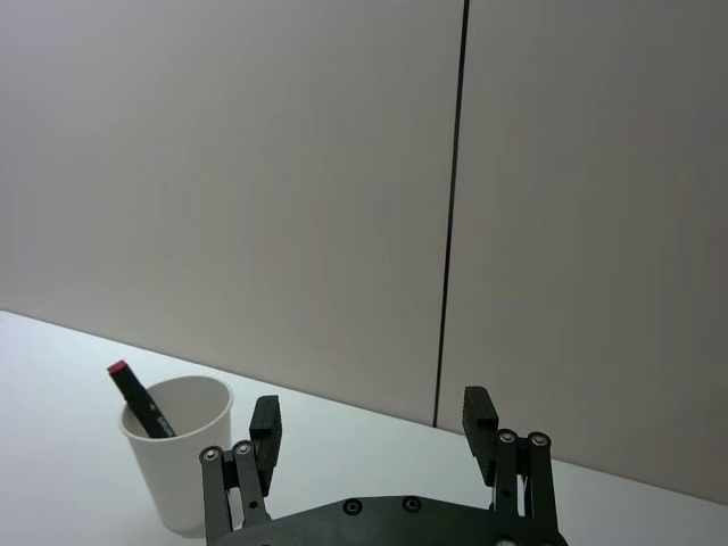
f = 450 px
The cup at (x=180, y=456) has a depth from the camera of 340 millimetres.
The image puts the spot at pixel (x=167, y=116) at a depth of 511 millimetres.
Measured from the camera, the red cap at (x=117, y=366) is 360 millimetres away.
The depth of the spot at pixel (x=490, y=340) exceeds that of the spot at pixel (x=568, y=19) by 115 millimetres.
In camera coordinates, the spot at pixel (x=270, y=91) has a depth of 448 millimetres.
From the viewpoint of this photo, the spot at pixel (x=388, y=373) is 510 millimetres away.
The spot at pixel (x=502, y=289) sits 419 millimetres from the camera.
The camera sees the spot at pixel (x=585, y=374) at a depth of 414 millimetres.
